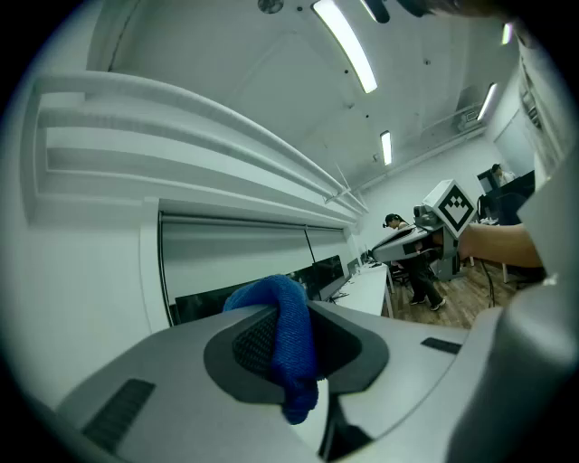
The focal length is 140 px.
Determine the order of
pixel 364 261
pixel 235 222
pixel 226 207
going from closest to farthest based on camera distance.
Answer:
pixel 226 207 → pixel 235 222 → pixel 364 261

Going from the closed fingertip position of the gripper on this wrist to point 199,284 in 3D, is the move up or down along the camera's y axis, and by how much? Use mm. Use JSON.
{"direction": "down", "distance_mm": 323}

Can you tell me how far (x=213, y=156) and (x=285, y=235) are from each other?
1197 millimetres

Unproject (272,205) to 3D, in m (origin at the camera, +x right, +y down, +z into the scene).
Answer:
(-0.200, -0.287, 1.453)

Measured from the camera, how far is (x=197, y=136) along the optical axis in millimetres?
605

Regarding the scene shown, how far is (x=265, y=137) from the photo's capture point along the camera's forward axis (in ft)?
2.559

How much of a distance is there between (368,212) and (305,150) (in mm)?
2480

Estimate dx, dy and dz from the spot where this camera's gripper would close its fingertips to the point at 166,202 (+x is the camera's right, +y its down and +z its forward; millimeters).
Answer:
(-831, -251, 591)

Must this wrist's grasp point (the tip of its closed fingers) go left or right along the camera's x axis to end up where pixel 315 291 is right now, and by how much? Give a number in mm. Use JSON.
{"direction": "right", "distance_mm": 240}

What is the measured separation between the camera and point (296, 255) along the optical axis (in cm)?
177.8

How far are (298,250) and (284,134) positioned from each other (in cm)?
184.9

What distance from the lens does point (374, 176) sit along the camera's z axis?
3.804 meters

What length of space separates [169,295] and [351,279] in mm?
2277

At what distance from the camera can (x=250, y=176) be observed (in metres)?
1.183

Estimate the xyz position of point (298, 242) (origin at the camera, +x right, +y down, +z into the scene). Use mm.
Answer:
(110, 153, 1937)

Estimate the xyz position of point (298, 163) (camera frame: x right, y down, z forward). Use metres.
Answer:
(0.059, -0.604, 1.117)

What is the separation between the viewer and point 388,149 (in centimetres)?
235.6

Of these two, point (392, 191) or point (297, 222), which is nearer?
point (297, 222)

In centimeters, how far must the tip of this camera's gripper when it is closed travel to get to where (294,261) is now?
162.8

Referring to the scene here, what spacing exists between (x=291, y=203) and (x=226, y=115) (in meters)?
1.271

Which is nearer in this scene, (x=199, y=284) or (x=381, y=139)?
(x=199, y=284)

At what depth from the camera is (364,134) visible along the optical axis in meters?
2.272

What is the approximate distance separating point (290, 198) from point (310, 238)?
2.694 ft

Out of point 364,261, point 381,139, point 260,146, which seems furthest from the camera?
point 364,261

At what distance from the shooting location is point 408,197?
3.085 m

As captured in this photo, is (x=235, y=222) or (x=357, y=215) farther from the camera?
(x=357, y=215)

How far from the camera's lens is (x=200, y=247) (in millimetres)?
947
